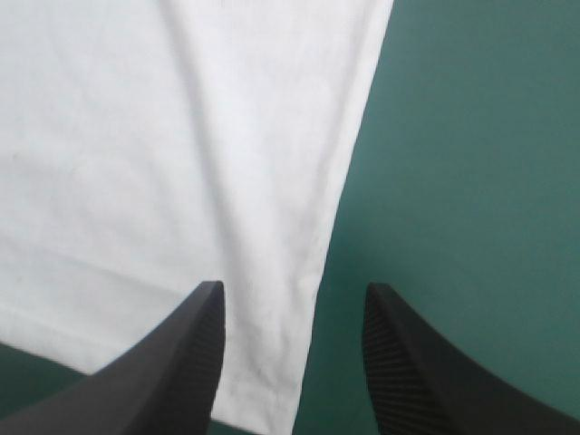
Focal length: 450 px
Sighting down the gripper, is the cloth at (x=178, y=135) within 30 mm of that line? Yes or no?
Answer:
No.
How far away along the pointing direction is the cloth from the gripper fingertips? Roughly is fine.
Answer:
About 132 mm, forward only.
